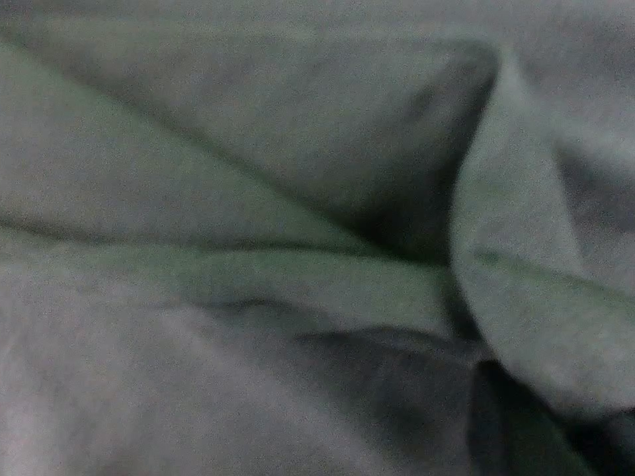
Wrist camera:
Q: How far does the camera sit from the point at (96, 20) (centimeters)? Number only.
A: 14.9
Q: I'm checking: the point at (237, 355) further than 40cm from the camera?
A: no
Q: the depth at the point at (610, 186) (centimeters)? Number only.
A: 13.3
